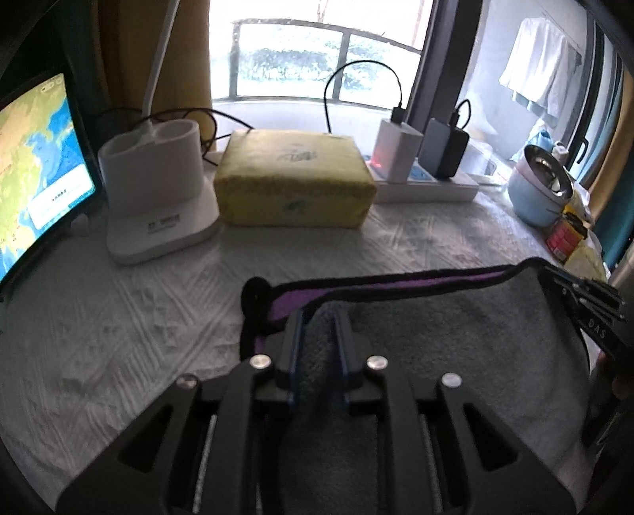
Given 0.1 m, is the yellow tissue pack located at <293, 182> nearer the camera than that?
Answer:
no
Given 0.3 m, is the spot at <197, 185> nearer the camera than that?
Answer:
yes
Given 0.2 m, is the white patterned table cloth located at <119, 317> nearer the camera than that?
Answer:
yes
